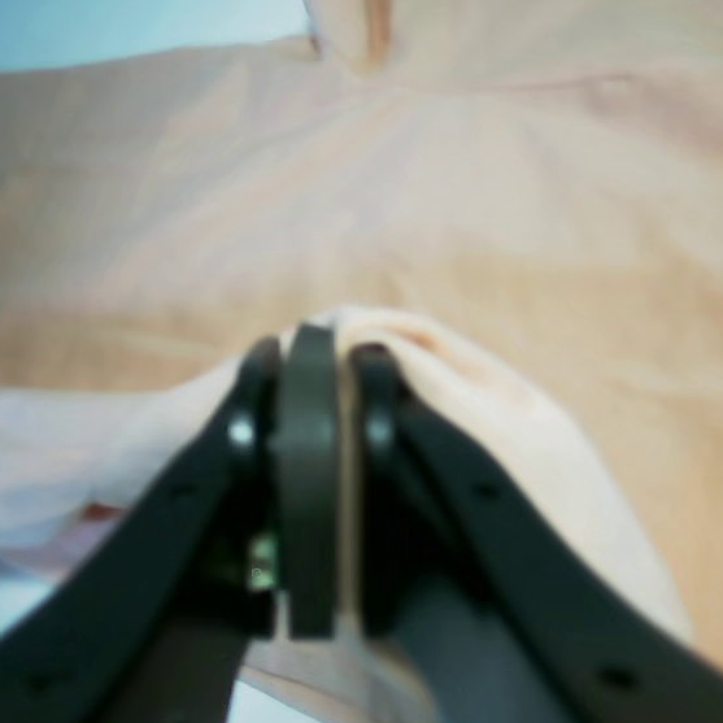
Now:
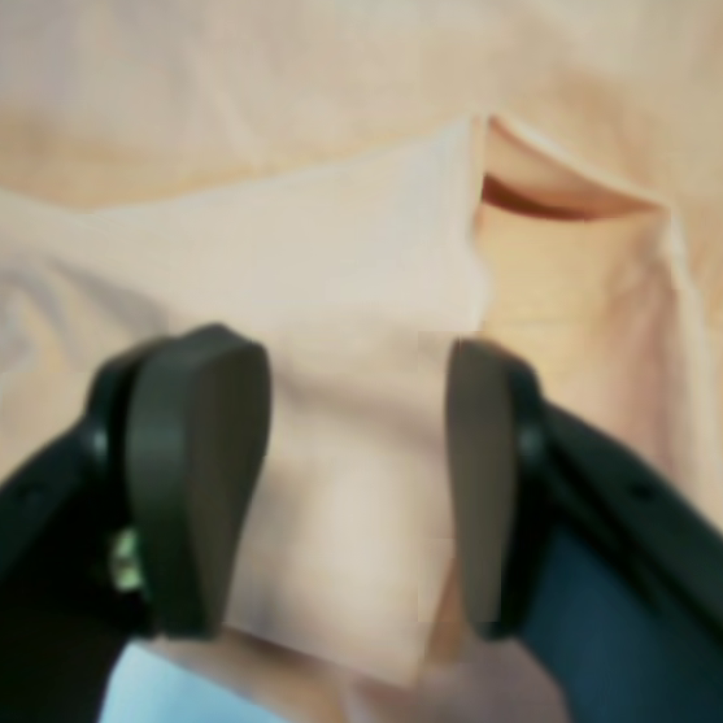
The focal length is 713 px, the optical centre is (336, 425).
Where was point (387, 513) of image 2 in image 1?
hidden
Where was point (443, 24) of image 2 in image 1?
[604, 257]
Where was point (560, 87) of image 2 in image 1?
[705, 305]
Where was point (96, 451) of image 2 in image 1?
on the gripper
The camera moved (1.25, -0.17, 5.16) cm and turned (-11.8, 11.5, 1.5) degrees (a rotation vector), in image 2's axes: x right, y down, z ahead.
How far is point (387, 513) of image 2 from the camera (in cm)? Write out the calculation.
Same point in image 1: hidden, so can't triangulate
Depth by eye ≈ 17.8 cm
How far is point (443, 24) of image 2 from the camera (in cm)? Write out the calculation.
Same point in image 1: (604, 257)
Lens distortion: small
With the camera's turn undone = (604, 257) rotated by (11.8, -11.5, -1.5) degrees = (457, 100)
Parallax in y = 100 - 24 = 76 px
Pixels from centre = 100 - 425 = -325 px
Depth = (focal length * move down - pixels from centre * move ahead) / parallax = (713 * (-0.17) - (-325) * 5.16) / 76 = (-121.21 - (-1677)) / 76 = 1555.79 / 76 = 20.5 cm
